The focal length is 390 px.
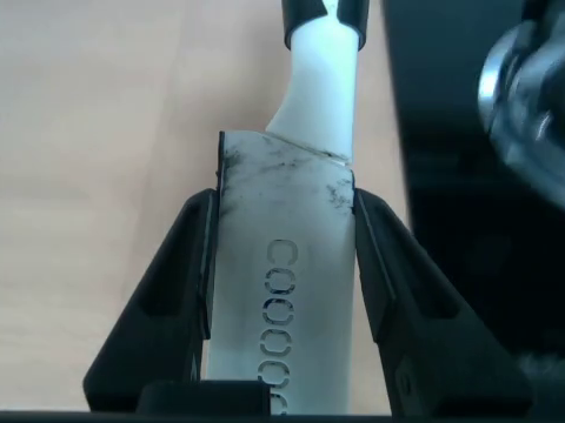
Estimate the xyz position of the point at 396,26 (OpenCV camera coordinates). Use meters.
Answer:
(0.115, -0.189, 0.396)

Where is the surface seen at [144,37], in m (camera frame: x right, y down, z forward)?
(-0.150, -0.190, 0.404)

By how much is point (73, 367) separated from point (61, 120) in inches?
8.93

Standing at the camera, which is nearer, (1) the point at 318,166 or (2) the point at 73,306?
(1) the point at 318,166

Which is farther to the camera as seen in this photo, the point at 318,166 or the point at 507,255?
the point at 507,255

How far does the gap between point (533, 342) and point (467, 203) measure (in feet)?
0.337

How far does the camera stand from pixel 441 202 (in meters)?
0.300

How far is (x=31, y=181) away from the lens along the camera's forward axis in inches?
12.23

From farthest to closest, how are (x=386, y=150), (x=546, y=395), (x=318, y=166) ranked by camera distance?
(x=386, y=150) → (x=546, y=395) → (x=318, y=166)

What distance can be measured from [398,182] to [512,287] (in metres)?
0.106

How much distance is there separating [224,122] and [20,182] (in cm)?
18.2

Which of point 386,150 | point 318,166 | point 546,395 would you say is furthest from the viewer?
point 386,150

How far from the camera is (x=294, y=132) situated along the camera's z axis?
0.131m

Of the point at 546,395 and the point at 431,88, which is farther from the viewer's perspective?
the point at 431,88

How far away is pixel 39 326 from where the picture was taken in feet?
0.824

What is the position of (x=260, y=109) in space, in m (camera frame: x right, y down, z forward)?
(-0.021, -0.093, 0.351)

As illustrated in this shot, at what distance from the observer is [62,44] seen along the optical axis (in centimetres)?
40.0

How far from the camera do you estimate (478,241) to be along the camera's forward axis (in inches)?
11.20

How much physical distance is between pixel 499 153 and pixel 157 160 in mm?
281

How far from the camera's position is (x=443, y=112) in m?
0.344

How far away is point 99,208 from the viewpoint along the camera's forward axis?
29.8 cm

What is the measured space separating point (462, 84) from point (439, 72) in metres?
0.023

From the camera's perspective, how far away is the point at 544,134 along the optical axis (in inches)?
12.31
